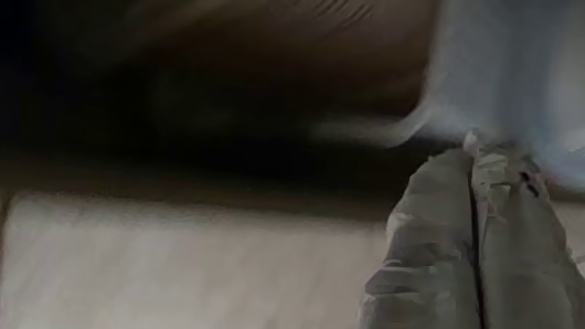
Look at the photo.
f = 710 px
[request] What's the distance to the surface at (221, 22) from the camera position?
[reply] It's about 42.4 cm away.
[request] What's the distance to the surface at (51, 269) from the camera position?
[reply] It's about 114.3 cm away.
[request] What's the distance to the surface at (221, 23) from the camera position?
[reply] It's about 42.4 cm away.
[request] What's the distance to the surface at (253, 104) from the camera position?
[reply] It's about 54.3 cm away.
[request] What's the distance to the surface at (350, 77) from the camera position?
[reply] It's about 48.9 cm away.
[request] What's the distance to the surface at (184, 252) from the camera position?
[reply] It's about 97.8 cm away.
